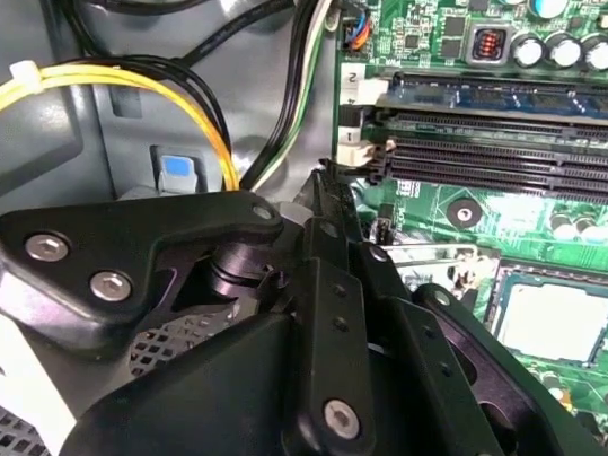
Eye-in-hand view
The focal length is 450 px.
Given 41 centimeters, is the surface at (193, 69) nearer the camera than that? Yes.
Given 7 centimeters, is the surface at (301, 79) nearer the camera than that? No.
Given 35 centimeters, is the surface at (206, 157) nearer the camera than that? Yes.
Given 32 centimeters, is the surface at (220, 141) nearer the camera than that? Yes.
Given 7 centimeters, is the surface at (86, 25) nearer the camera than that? No.
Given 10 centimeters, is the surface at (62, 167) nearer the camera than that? No.
